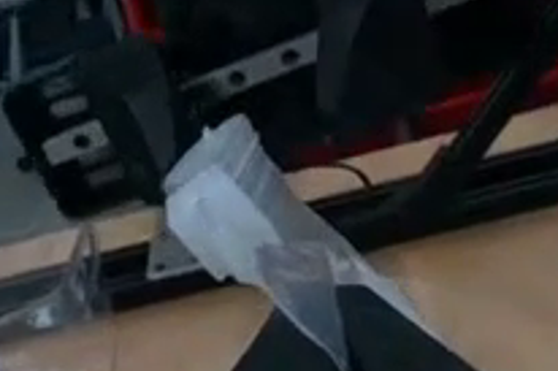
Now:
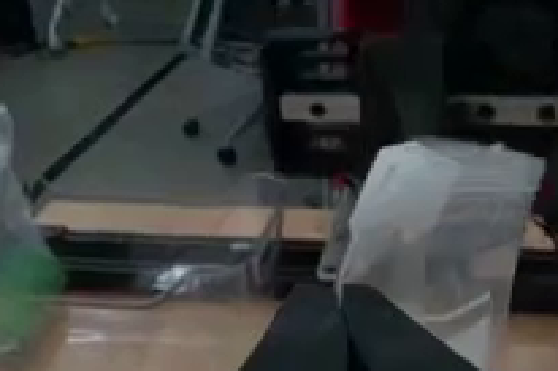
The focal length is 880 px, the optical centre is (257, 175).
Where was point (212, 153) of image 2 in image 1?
hidden
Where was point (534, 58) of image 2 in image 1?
[234, 20]
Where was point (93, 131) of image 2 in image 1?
out of view
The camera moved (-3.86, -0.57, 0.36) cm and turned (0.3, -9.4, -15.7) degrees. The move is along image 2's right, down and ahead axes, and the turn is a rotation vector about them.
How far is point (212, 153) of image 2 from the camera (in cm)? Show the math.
In image 1: hidden, so can't triangulate
Depth by eye ≈ 332.6 cm
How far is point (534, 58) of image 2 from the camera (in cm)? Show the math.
In image 1: (234, 20)
Lens distortion: small
With the camera's turn undone = (234, 20) rotated by (-0.3, 9.4, 15.7) degrees = (420, 42)
Disparity in x = 420 - 534 = -114 px
Pixels from centre = 420 - 257 = 163 px
Depth = (focal length × move right - pixels from centre × move ahead) / disparity = (880 × (-3.86) - 163 × 0.36) / (-114) = (-3396.8 - 58.68) / (-114) = -3455.48 / (-114) = 30.3 cm
